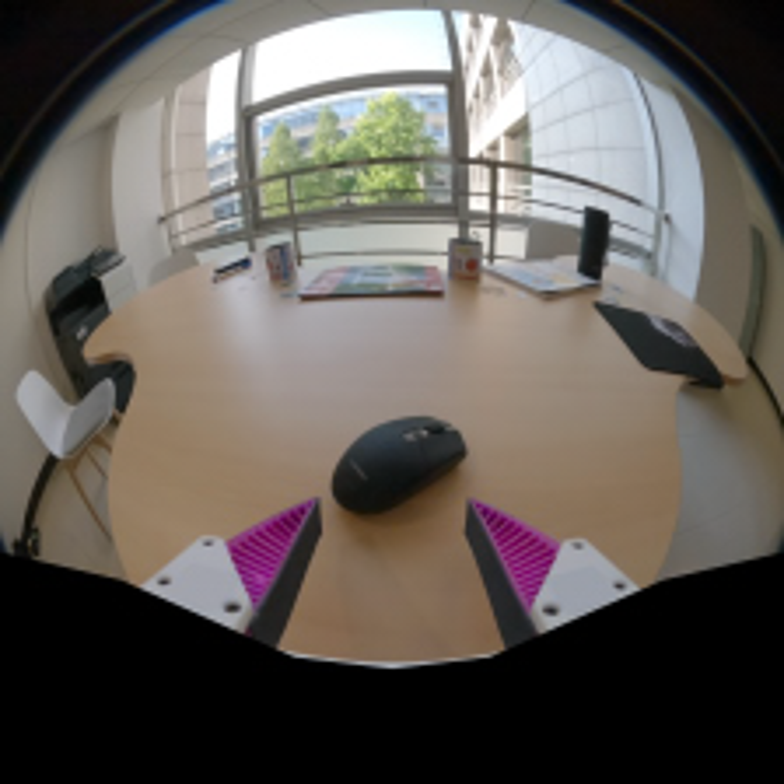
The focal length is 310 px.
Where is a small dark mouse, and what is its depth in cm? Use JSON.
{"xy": [393, 460], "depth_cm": 20.7}
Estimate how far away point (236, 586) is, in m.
0.07
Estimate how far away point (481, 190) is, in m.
1.53
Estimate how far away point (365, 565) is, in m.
0.18
